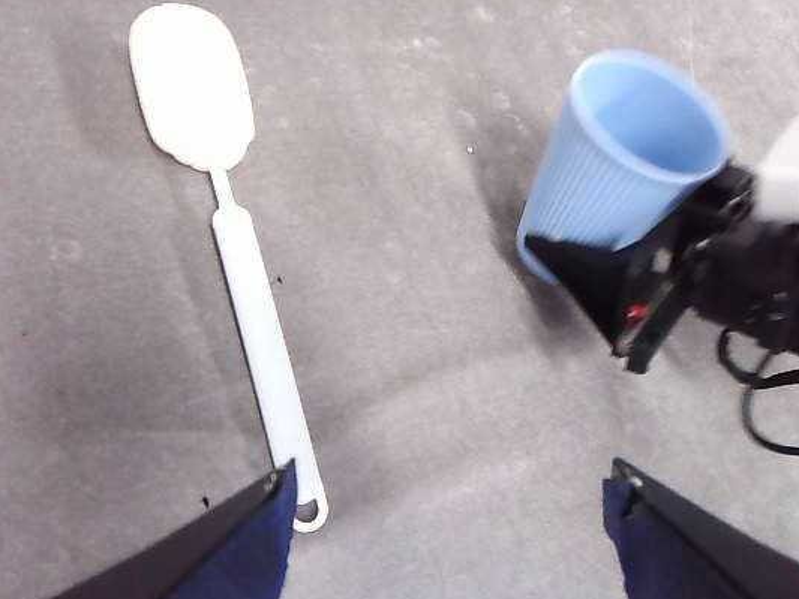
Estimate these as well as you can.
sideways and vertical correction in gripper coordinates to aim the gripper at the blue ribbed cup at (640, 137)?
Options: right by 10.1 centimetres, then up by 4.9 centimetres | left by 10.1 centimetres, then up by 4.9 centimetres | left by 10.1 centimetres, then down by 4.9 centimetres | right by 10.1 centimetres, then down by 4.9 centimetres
right by 10.1 centimetres, then up by 4.9 centimetres
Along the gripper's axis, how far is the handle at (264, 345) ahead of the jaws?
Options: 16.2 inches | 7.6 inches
7.6 inches
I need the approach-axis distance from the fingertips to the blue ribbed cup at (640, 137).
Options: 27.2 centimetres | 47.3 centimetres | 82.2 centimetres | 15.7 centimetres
27.2 centimetres
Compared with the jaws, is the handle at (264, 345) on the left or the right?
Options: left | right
left
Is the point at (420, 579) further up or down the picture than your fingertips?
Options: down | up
down
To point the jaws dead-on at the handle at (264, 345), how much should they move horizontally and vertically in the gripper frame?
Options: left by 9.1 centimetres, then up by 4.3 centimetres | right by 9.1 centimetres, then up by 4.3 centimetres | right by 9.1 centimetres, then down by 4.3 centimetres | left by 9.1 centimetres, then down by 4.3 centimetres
left by 9.1 centimetres, then down by 4.3 centimetres
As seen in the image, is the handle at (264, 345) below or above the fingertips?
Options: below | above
above
